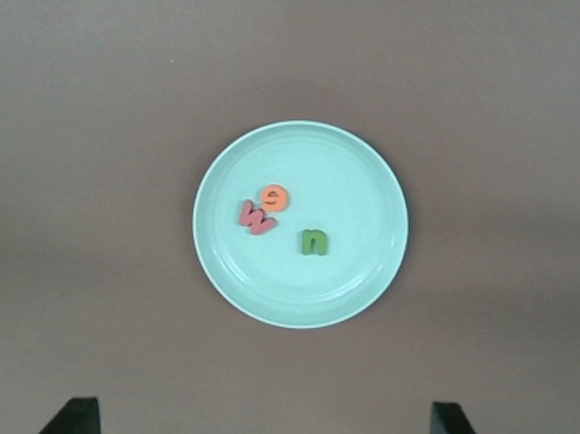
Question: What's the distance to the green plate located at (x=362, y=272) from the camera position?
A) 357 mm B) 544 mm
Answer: B)

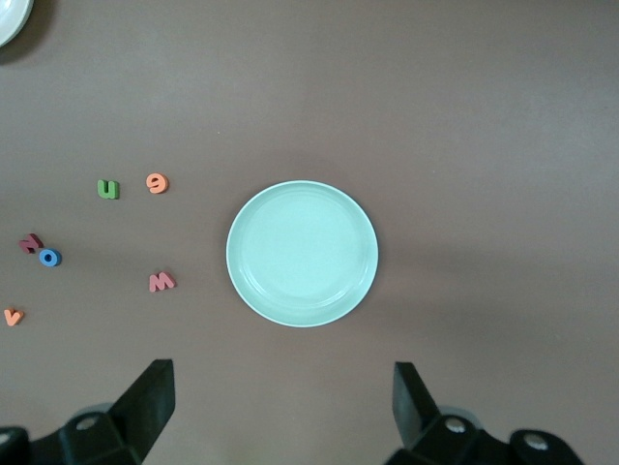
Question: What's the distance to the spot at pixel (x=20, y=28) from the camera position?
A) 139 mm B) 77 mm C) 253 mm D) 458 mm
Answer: D)

